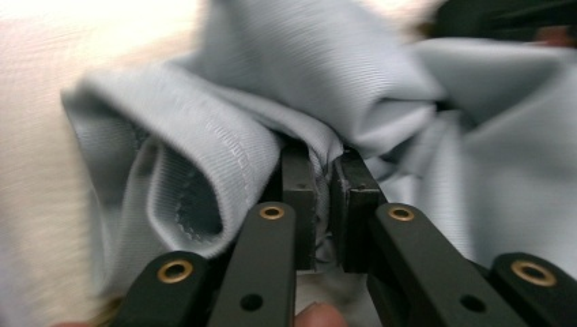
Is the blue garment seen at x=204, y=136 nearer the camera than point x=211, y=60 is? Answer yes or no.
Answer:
Yes
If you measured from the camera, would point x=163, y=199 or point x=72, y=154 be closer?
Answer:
Point x=163, y=199
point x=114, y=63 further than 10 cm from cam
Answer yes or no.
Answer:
Yes
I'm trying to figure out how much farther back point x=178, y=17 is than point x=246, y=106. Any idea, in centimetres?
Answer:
8.4 cm
